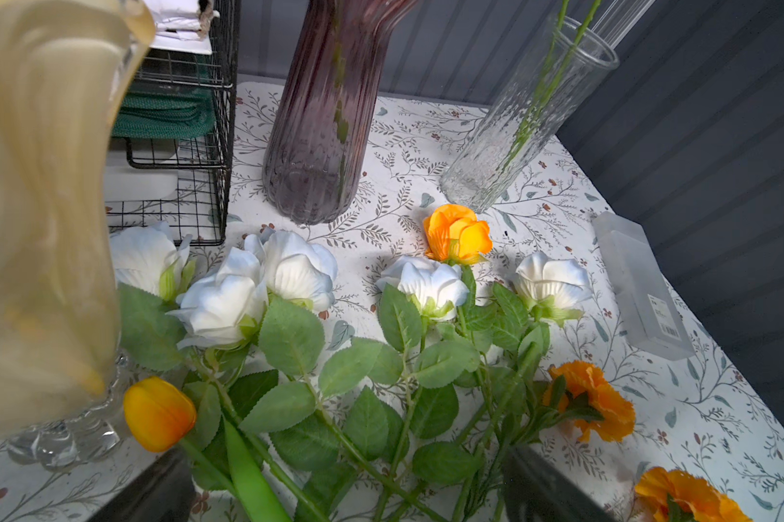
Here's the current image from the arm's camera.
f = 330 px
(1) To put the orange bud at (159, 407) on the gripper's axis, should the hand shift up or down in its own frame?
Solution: Down
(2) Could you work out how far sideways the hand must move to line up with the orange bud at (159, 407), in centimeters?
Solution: Left 11.4 cm
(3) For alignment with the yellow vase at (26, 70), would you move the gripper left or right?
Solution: Left
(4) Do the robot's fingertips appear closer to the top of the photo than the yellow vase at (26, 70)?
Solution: No
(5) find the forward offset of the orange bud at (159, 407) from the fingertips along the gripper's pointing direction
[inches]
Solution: 3.3 in
